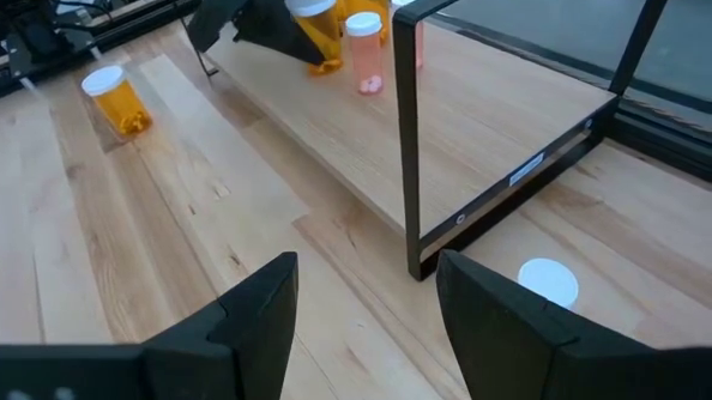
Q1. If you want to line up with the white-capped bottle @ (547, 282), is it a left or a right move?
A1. Right.

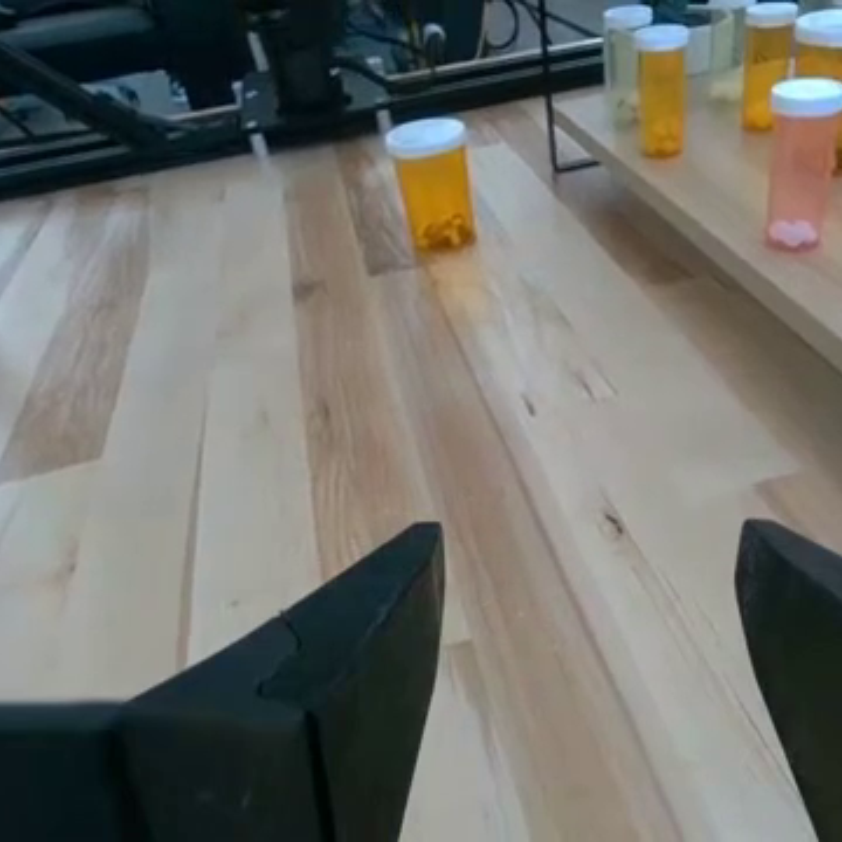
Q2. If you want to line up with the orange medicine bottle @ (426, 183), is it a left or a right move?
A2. Left.

